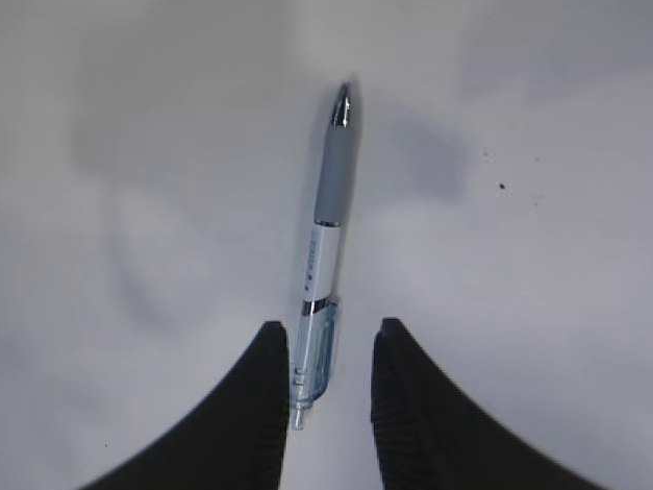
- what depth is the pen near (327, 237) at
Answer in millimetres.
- I'd say 208 millimetres.
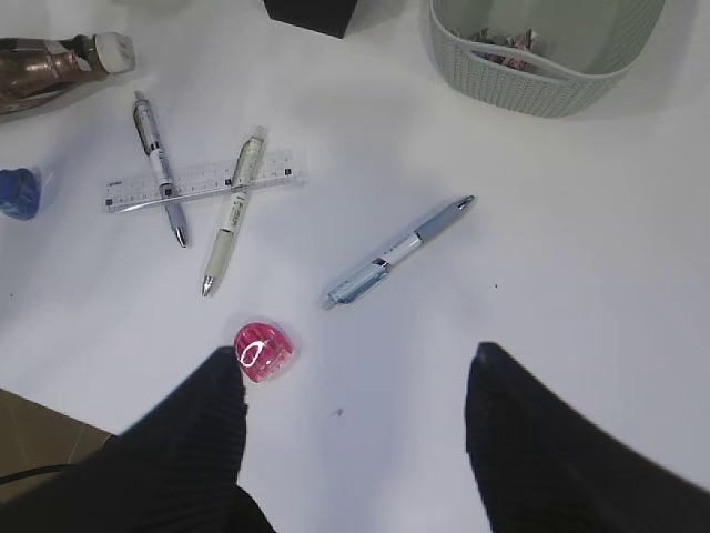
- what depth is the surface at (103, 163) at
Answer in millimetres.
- I'd say 475 millimetres.
